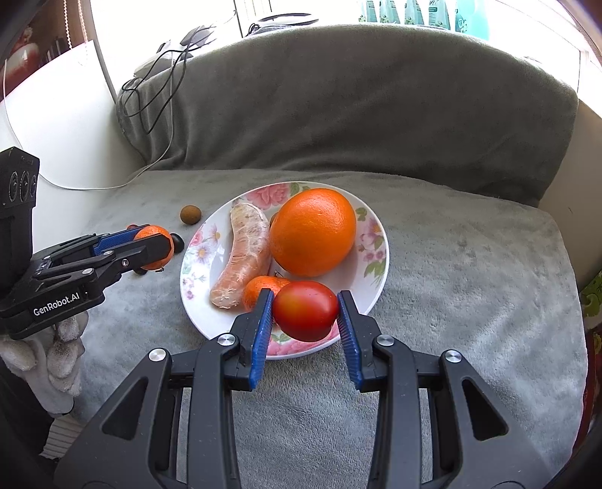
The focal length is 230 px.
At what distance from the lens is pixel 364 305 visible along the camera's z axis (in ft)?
0.480

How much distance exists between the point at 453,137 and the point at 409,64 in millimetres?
103

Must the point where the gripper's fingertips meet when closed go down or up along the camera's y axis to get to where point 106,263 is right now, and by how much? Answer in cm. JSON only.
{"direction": "up", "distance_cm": 2.1}

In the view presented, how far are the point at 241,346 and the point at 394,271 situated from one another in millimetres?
153

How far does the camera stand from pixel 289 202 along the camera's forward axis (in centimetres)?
18.1

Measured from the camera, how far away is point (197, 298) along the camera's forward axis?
0.173 meters

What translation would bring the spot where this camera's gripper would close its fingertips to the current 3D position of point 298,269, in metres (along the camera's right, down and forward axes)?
(-0.005, -0.013, 0.039)

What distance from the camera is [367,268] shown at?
0.565 feet

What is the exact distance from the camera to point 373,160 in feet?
0.939

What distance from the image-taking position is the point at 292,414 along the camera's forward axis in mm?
124

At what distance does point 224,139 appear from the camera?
1.134 ft

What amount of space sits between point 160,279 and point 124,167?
0.400 metres

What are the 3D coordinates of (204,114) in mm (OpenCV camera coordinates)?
(-160, -200, 314)

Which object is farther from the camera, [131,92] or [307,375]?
[131,92]

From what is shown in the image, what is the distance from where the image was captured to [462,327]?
14.2 cm

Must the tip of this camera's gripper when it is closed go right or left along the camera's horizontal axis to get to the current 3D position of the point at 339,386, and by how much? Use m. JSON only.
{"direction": "right", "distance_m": 0.024}

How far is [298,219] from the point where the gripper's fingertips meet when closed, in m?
0.060

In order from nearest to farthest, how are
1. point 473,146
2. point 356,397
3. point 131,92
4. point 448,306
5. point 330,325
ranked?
point 330,325 < point 356,397 < point 448,306 < point 473,146 < point 131,92

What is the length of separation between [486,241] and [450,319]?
104 mm

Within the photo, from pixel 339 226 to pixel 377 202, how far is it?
4.25 inches

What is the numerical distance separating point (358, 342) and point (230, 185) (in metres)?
0.289

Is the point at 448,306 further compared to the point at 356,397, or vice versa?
the point at 448,306

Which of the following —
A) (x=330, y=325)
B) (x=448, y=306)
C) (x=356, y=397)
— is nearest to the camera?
(x=330, y=325)

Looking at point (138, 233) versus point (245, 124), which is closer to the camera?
point (138, 233)

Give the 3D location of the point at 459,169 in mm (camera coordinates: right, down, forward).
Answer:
(204, -89, 243)

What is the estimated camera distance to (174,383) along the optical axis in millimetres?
62

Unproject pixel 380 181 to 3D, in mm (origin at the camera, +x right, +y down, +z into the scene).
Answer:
(94, -68, 267)
